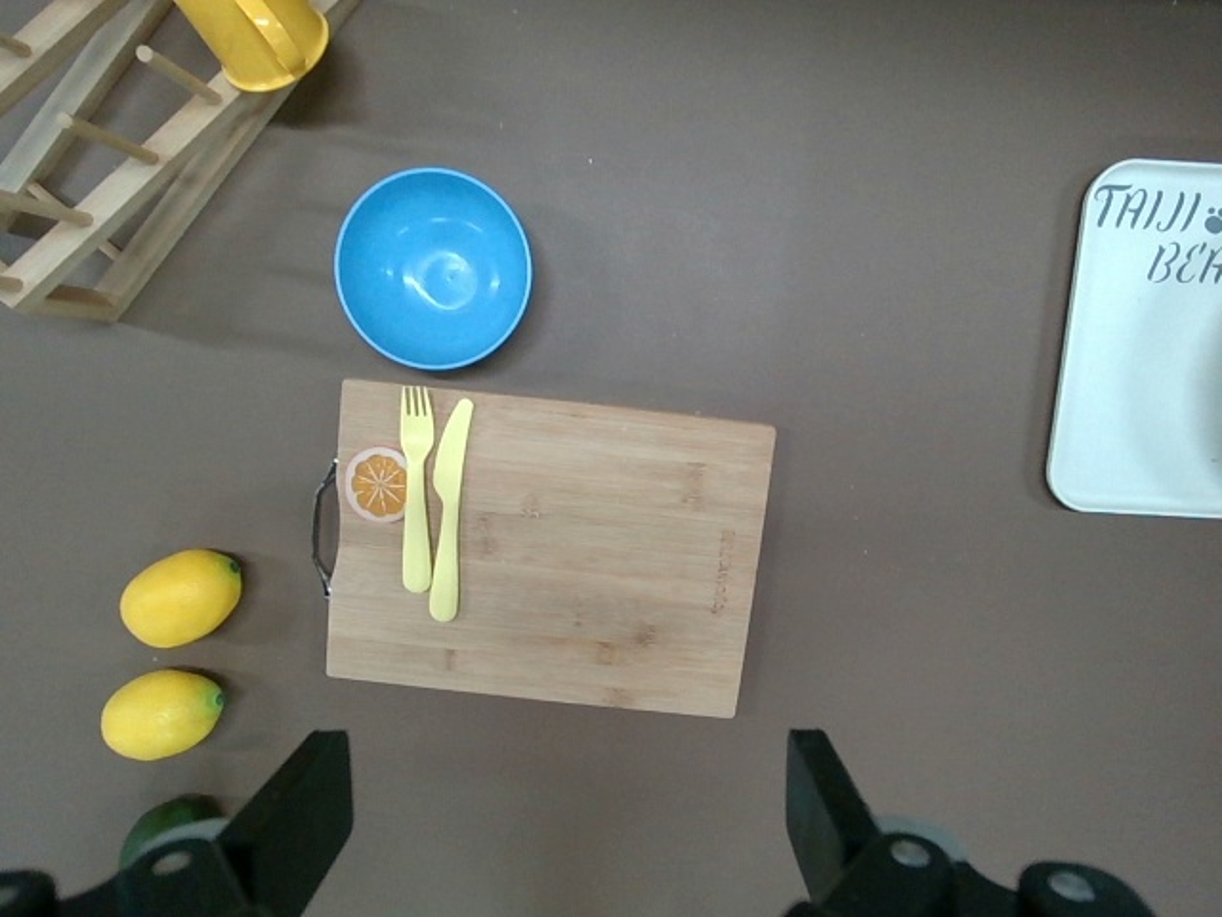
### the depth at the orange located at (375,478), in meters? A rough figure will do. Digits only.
0.56

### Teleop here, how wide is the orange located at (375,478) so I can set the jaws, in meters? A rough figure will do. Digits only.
0.05

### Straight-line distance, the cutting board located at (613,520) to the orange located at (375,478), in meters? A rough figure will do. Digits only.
0.18

